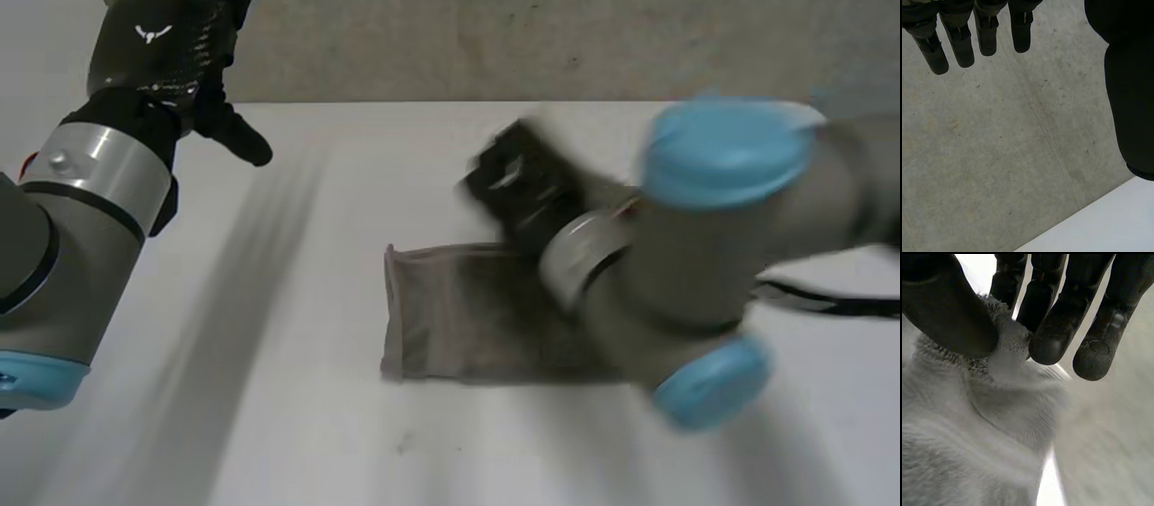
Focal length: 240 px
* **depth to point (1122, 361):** 60.4 cm.
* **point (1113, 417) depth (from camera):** 58.3 cm.
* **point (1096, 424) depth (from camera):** 59.6 cm.
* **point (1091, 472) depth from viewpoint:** 57.6 cm.
